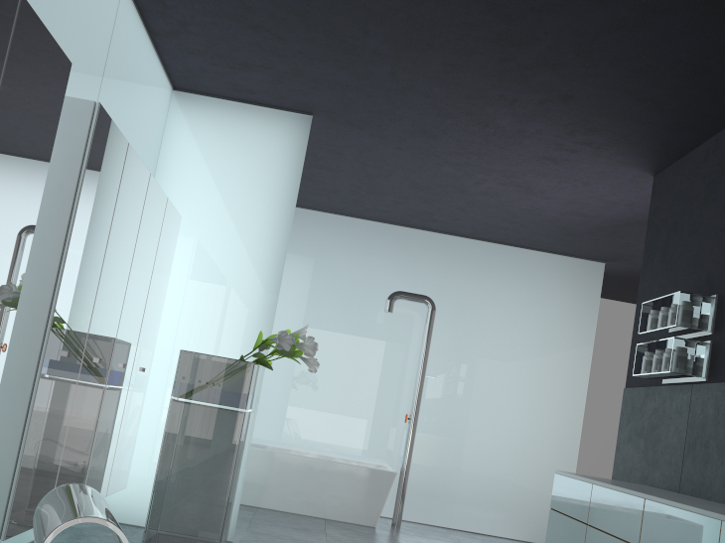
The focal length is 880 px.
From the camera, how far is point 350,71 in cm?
678

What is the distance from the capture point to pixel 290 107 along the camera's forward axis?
25.7 feet

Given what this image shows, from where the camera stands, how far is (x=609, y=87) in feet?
20.5

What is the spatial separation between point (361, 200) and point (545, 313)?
2.96 meters

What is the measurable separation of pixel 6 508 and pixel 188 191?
400cm

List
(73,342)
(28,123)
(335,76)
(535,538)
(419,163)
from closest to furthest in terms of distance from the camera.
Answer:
(28,123)
(73,342)
(335,76)
(419,163)
(535,538)

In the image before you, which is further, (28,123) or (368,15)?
(368,15)

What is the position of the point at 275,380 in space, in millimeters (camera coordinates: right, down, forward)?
(-1123, 1412, 11326)

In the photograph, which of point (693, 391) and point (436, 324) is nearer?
point (693, 391)

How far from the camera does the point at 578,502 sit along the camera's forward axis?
5979 mm

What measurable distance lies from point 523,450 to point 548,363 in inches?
46.2

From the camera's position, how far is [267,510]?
9.80 m

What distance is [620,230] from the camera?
10048 millimetres

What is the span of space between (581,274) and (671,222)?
176 inches

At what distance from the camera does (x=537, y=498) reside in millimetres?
11267

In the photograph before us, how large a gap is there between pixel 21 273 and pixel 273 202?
13.4ft

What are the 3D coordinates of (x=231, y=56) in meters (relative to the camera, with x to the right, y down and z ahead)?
(-1.01, -1.67, 6.88)

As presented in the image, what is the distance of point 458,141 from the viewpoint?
7947mm

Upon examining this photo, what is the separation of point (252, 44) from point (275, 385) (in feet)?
18.7

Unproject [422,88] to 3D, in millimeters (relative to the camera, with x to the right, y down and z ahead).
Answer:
(464, -1411, 6864)

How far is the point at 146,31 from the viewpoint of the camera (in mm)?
6644

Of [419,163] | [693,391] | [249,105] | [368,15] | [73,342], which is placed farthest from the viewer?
[419,163]
